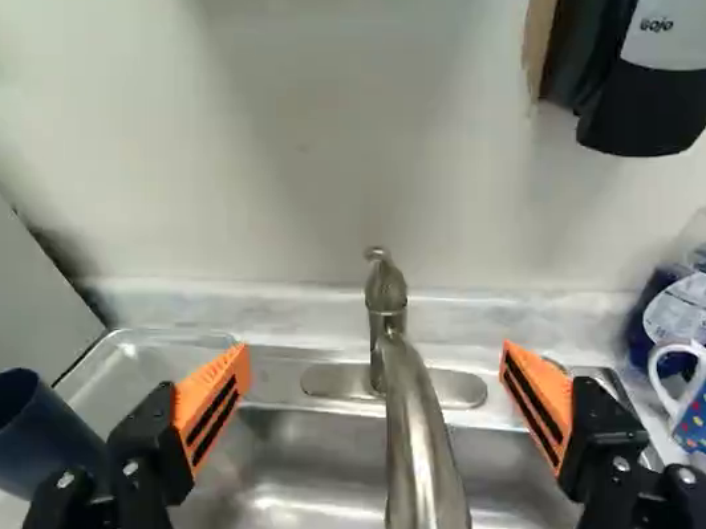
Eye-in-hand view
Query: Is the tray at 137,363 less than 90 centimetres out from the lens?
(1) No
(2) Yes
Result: (2)
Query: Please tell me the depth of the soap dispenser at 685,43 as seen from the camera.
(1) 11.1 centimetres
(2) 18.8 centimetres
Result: (2)
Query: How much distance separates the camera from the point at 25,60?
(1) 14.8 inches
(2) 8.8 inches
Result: (1)
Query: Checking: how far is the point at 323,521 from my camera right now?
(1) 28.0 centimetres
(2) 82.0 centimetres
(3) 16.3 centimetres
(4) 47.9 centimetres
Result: (4)
